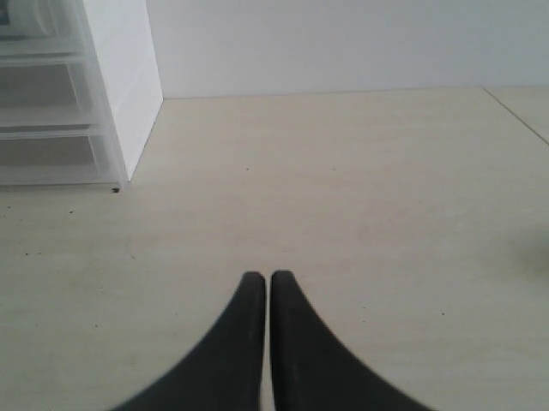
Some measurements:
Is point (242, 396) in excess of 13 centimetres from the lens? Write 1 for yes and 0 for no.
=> 0
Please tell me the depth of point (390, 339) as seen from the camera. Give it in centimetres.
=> Approximately 30.6 centimetres
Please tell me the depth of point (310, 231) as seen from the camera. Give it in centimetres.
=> Approximately 40.4 centimetres
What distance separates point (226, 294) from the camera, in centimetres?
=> Approximately 34.4 centimetres
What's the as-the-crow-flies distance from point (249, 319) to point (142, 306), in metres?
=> Approximately 0.275 metres
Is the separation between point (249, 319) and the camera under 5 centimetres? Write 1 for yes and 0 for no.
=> 0
